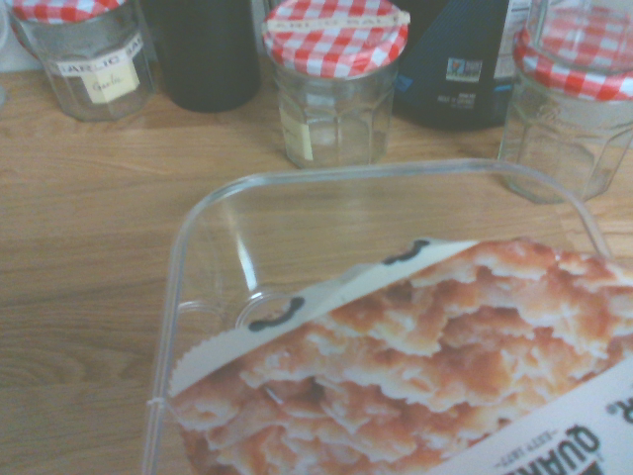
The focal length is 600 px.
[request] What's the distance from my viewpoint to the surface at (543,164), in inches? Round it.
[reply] 15 in
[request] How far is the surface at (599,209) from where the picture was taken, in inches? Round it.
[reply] 16 in
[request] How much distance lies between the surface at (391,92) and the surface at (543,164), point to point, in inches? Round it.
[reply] 4 in
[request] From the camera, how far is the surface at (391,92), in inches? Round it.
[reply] 16 in
